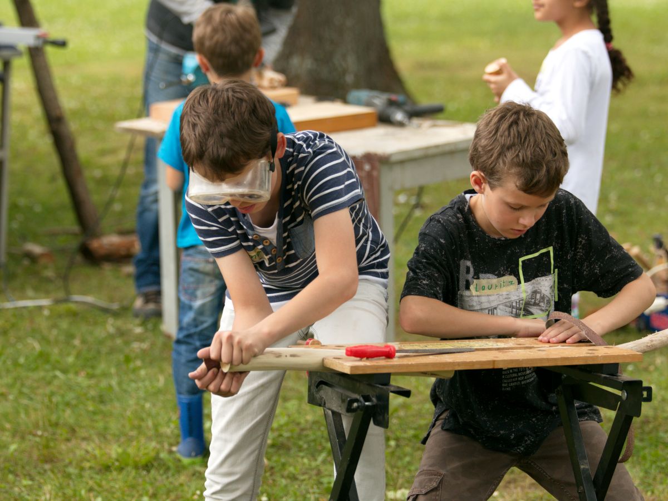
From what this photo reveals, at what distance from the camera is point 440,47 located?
109 ft

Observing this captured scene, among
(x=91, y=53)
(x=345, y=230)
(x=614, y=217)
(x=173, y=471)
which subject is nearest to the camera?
(x=345, y=230)

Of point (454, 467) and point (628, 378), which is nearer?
point (628, 378)

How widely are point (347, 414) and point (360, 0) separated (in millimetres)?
15987

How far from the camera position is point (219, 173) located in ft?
14.0

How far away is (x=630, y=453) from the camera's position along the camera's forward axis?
15.1 feet

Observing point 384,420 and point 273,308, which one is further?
point 273,308

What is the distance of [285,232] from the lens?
4902mm

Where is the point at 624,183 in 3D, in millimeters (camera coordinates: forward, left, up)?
(16266, -2679, 613)

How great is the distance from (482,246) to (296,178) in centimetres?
54

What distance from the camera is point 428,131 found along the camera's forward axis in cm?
923

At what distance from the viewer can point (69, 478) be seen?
271 inches

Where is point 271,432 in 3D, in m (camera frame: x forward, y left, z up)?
(7.67, 0.27, -0.79)

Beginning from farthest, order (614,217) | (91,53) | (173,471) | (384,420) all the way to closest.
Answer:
(91,53) > (614,217) > (173,471) > (384,420)

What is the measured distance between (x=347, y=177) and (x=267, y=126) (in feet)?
1.39

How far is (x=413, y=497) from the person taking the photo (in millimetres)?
4762

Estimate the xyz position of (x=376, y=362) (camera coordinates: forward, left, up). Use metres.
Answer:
(3.84, -0.09, -0.24)

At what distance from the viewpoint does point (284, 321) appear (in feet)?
14.1

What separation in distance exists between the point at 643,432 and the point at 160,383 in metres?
2.42

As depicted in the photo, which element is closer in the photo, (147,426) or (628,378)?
(628,378)

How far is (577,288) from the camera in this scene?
5023 mm

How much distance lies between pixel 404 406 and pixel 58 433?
1611 millimetres

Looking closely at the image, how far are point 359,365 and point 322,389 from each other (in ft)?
1.56
